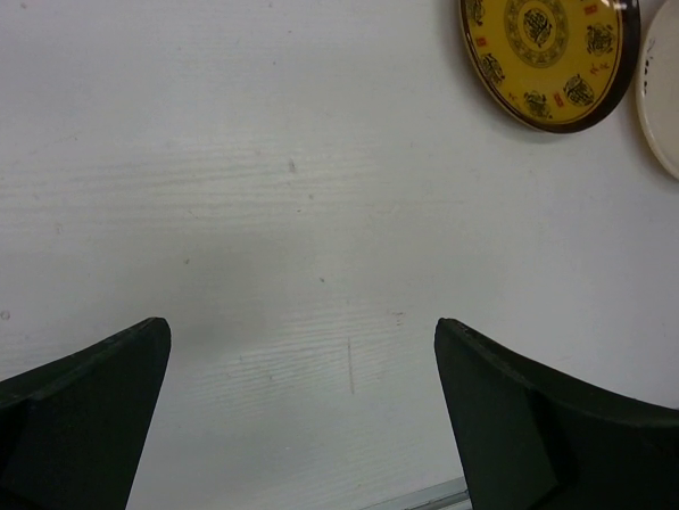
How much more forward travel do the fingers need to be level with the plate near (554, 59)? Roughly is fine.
about 22 cm
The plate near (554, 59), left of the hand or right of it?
right
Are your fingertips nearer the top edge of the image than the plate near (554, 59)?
no
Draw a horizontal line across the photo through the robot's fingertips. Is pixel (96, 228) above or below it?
above
